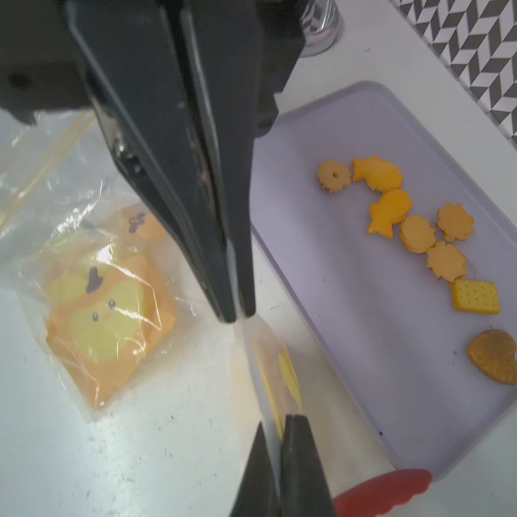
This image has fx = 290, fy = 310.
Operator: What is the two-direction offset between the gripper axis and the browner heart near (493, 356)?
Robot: right: 8.7 inches, down: 4.3 inches
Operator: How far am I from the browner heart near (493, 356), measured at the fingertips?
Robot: roughly 11.4 inches
